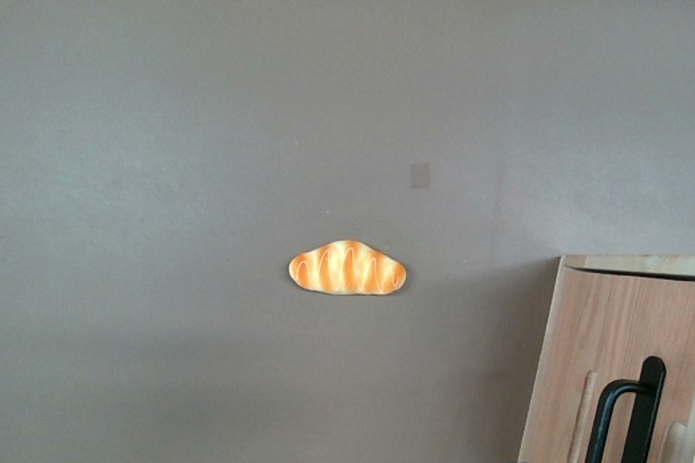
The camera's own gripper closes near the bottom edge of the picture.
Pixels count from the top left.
How far sideways must you move the gripper to be aligned with the top drawer at pixel x=618, y=383? (in meters) Number only. Use signs: + is left.

-0.180

which way to nudge the arm for the long black handle at pixel x=639, y=434, left or right

right

If the gripper moves 0.08 m in the direction it points, is it still short of the top drawer at pixel x=618, y=383, or not? Return a boolean.

true

